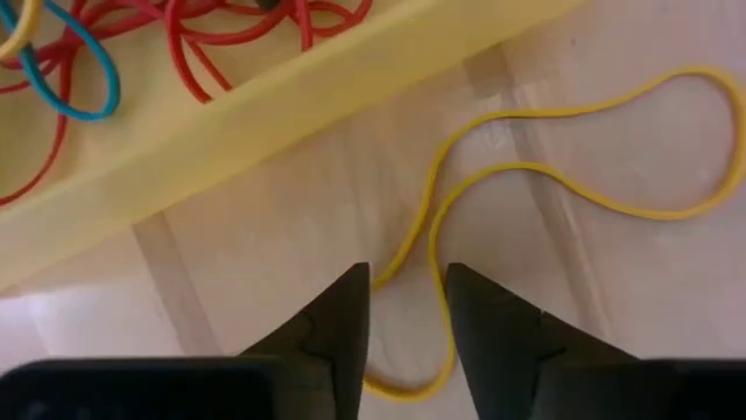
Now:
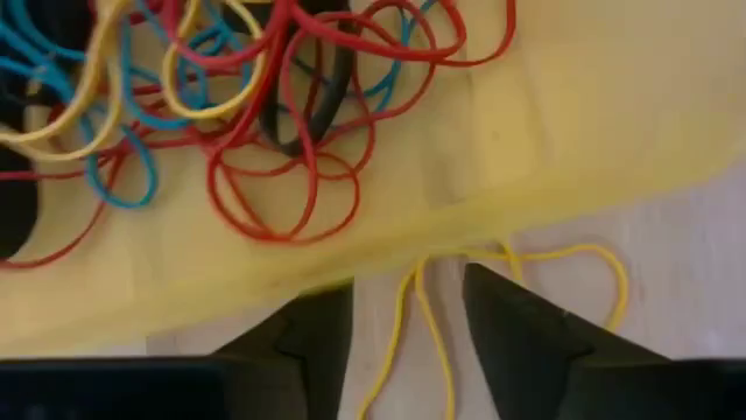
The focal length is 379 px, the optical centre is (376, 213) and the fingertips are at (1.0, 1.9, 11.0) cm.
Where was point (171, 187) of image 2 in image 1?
[139, 89]
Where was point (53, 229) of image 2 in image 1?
[12, 161]
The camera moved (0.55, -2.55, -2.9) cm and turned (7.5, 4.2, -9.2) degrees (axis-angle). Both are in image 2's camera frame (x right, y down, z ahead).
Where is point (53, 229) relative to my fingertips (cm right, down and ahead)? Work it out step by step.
Match in image 1: (12, 161)
Lens distortion: small
Corrected for the turn = (12, 161) rotated by (-7.5, -4.2, 9.2) degrees = (-27, 146)
Shift in y = 146 − 229 = -83 px
Pixels from centre = 146 − 213 = -67 px
Depth = (focal length × move down − pixels from centre × move ahead) / shift = (379 × (-2.55) − (-67) × (-2.9)) / (-83) = (-966.45 − 194.3) / (-83) = -1160.75 / (-83) = 14.0 cm
Right of the camera ≈ -12.1 cm
Down from the camera ≈ 0.6 cm
From the fingertips = (right, down, depth) − fingertips = (-12.1, 0.6, 14.0) − (1.0, 1.9, 11.0) = (-13.1, -1.3, 3.0) cm
If I closed now, would that point be between the fingertips? no
